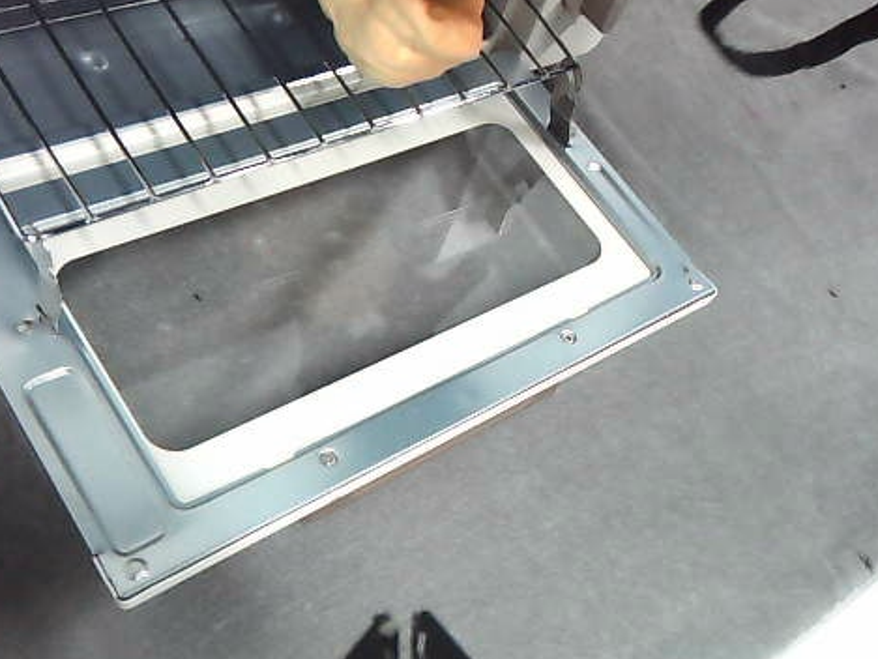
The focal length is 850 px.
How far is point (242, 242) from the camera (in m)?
0.39
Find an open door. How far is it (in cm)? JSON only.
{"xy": [358, 304], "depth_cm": 39.1}
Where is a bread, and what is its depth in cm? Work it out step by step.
Position in the image: (397, 27)
Edges: (336, 36), (483, 36)
Size in pixels = 483 - 336 = 147 px
Real size ~ 5.8 cm
Depth = focal length * real size / size in pixels = 850 * 5.8 / 147 = 33.5 cm
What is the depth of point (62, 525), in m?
0.31
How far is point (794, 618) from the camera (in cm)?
37.5
